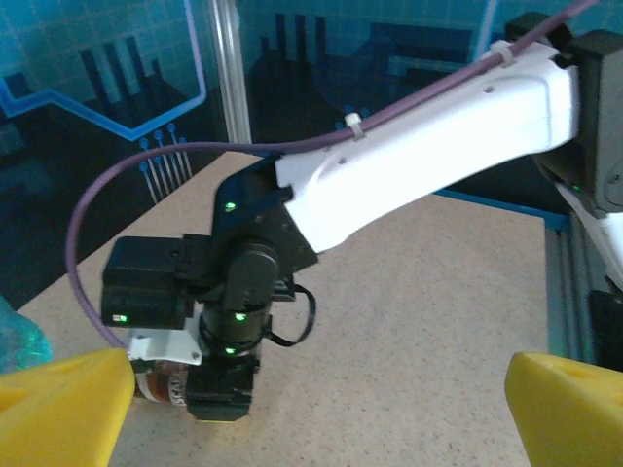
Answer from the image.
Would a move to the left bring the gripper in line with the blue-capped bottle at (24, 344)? Yes
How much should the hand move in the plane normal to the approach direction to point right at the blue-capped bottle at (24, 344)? Move 13.6 cm left and 5.3 cm down.
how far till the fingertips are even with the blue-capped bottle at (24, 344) It's 6.2 cm.
